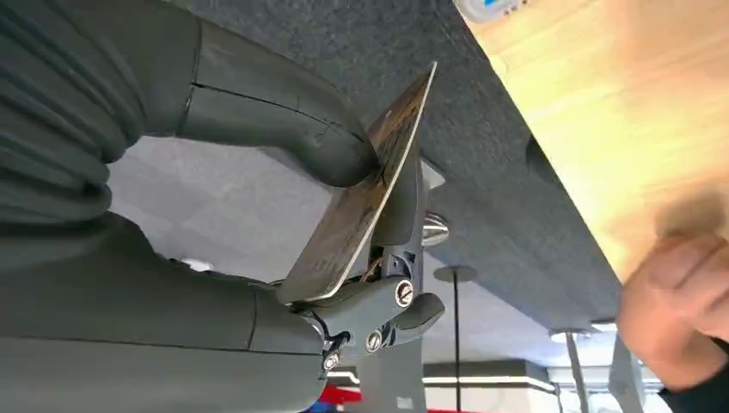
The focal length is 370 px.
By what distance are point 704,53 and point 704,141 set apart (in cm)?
8.0

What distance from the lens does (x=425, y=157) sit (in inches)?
56.12

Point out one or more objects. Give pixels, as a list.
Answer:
- card (364, 194)

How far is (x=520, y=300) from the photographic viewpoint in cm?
273.7

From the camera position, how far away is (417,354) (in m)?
1.220

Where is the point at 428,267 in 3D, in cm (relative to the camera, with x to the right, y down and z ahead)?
(39.9, 36.6, 234.5)

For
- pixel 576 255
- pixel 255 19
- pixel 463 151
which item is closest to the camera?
pixel 255 19

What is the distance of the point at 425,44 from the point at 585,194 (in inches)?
32.73

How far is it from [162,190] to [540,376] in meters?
4.707

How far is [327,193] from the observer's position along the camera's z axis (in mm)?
1719

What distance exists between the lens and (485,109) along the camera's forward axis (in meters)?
1.190

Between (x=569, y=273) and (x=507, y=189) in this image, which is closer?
(x=507, y=189)

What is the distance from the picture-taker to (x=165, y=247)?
2.433 meters

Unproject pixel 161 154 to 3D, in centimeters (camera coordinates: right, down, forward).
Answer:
(-86.4, -23.1, 156.8)

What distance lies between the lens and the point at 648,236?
0.352 metres

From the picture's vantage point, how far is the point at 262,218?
196.9 centimetres

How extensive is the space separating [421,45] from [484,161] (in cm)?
56.2

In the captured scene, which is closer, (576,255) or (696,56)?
(696,56)
